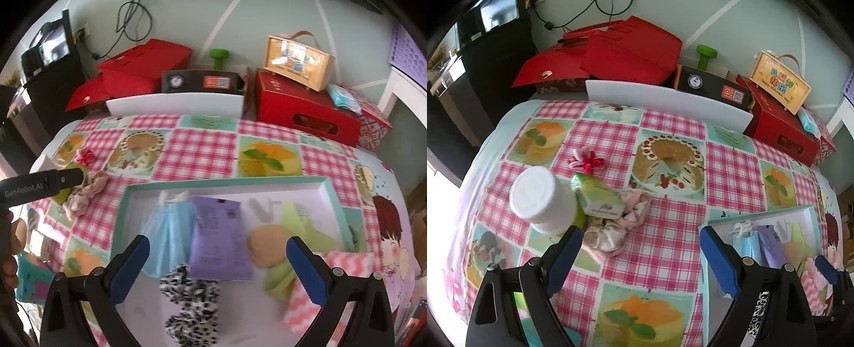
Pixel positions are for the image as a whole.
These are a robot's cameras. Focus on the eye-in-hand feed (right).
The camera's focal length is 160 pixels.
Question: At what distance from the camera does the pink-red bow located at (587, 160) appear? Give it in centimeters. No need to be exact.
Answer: Depth: 23 cm.

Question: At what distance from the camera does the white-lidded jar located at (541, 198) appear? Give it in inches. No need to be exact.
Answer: It's roughly 5 in from the lens.

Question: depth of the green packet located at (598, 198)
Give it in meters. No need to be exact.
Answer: Roughly 0.16 m.

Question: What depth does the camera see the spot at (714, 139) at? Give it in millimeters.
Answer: 283 mm.

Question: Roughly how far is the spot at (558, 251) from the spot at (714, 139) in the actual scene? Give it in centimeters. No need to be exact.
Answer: They're about 30 cm apart.

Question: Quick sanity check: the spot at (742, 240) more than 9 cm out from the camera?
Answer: yes

